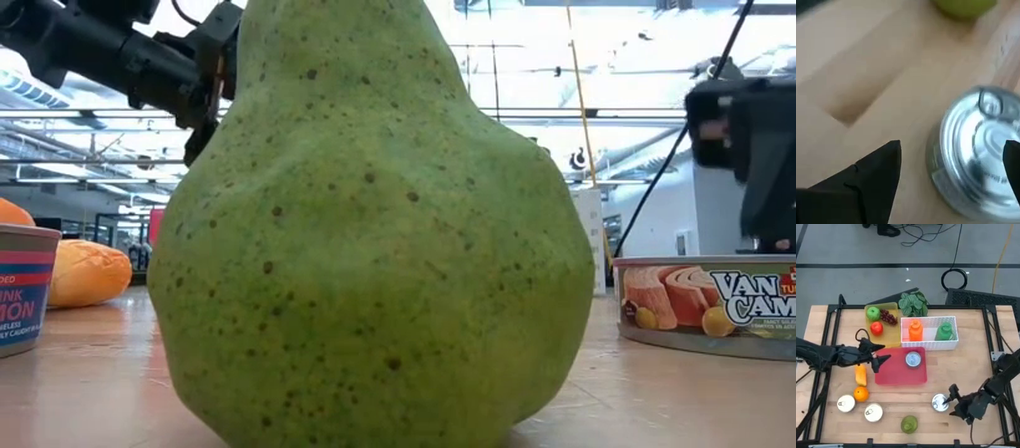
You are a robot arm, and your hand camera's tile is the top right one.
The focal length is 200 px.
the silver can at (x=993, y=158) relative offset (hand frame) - 1 inch to the right, 0 inches down, 0 inches forward
